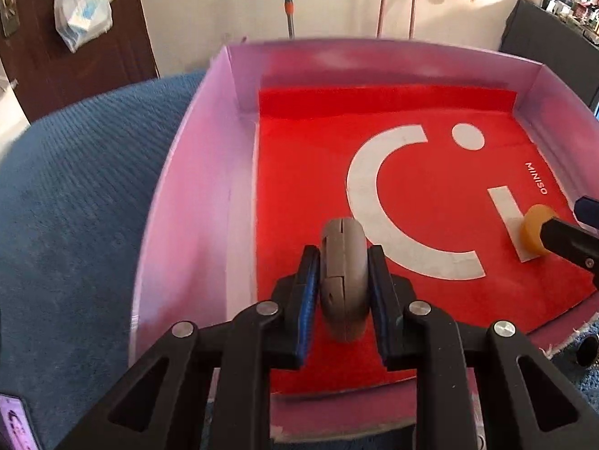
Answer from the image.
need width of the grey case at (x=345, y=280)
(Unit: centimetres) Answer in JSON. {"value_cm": 1.8}
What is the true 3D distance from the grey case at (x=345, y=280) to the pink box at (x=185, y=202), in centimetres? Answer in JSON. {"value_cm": 7.9}
